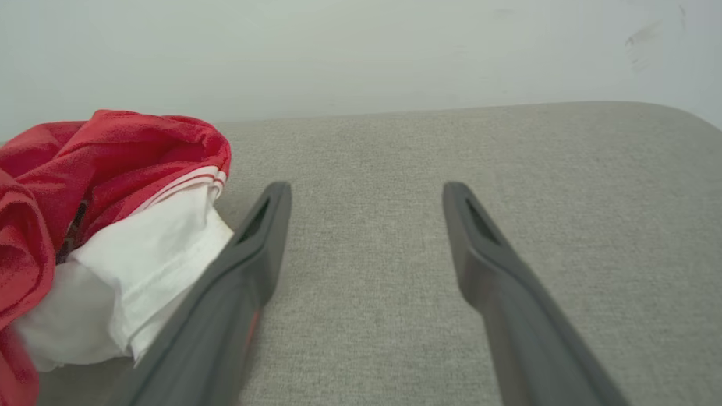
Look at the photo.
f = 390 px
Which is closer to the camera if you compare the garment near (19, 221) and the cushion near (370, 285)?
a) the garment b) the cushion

a

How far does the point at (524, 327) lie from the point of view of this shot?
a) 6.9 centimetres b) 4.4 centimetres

a

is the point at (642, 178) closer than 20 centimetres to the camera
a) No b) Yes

a

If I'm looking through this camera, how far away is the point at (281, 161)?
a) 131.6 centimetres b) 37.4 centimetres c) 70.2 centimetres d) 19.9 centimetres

b

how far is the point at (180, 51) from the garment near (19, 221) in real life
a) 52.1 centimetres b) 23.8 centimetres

a

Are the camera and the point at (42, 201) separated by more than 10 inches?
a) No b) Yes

a

